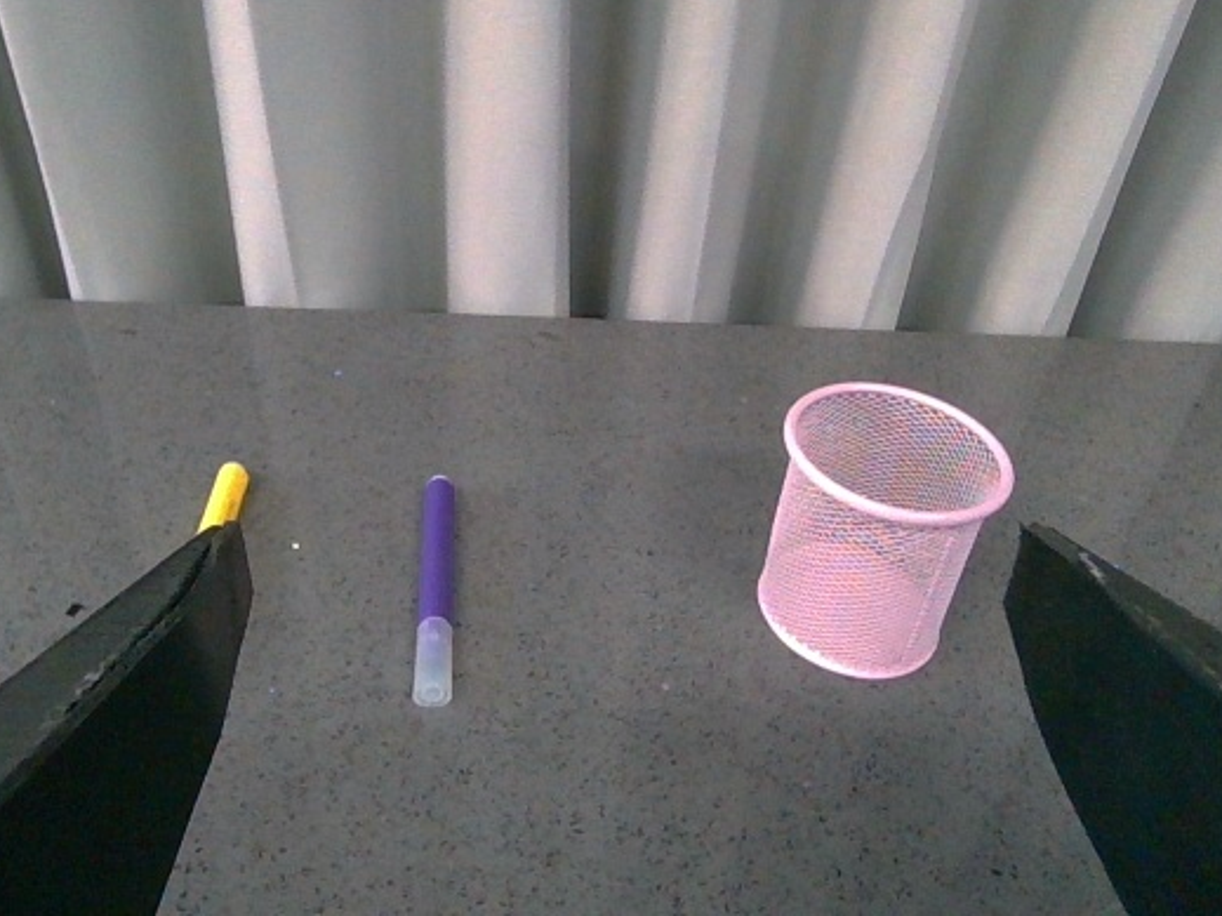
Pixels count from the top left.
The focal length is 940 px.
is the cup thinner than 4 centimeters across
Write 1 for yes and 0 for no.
0
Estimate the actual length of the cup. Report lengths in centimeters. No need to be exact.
The span of the cup along its longest direction is 12 centimeters.
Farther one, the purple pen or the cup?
When the purple pen and the cup are compared by camera distance, the farther is the purple pen.
